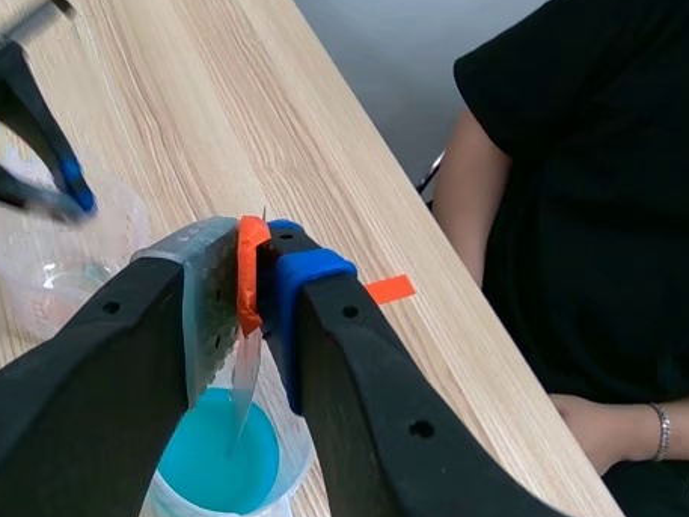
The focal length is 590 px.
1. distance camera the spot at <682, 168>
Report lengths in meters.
0.559 m.
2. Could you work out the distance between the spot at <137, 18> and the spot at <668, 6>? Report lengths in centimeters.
50.6 cm.
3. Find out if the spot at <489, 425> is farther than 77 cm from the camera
No.
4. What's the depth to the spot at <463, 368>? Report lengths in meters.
0.484 m.
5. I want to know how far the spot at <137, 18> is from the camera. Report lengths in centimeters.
57.8 cm.
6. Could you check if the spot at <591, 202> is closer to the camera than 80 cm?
Yes.
